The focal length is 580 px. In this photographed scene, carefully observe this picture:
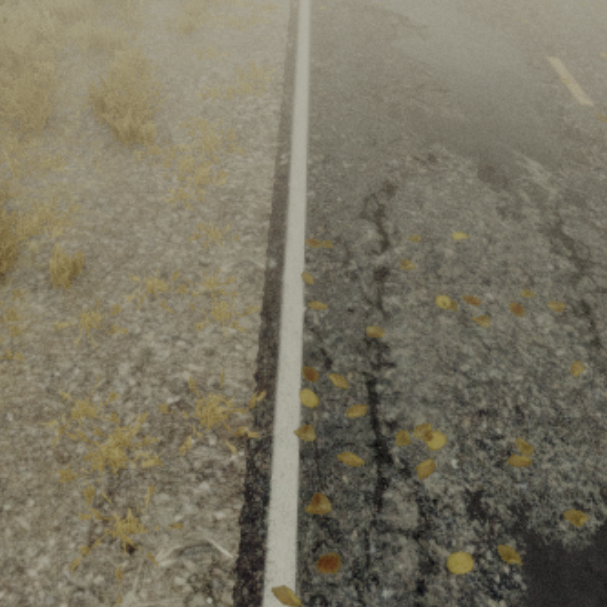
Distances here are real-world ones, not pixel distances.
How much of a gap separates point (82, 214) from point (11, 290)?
1.22 m

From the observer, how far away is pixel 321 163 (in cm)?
625

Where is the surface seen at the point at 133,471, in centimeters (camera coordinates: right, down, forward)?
(-111, 107, 377)

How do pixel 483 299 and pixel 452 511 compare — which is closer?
pixel 452 511

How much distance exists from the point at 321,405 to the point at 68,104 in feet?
17.1

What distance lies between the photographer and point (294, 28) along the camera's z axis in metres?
9.03

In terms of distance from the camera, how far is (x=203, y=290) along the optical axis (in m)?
4.95

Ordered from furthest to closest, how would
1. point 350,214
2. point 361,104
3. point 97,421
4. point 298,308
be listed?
point 361,104, point 350,214, point 298,308, point 97,421

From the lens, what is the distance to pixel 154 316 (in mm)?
4687

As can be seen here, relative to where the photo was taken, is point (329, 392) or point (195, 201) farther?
point (195, 201)

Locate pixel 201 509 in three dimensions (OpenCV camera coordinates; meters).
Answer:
(-0.64, 1.25, 3.63)

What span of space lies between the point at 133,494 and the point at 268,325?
1624 mm

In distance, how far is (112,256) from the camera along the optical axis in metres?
5.11

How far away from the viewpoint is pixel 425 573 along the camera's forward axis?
11.2ft

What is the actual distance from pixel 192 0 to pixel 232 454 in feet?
27.4

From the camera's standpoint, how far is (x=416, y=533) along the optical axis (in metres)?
3.55

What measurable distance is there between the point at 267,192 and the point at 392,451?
3.11 meters

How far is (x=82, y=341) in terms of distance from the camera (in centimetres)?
442

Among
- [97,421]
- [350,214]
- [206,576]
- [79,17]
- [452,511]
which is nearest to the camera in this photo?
[206,576]

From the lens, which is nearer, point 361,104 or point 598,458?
point 598,458

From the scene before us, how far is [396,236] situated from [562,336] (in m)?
1.59

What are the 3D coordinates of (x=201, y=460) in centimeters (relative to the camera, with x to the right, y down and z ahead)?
(-68, 101, 385)

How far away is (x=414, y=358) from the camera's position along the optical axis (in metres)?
4.46
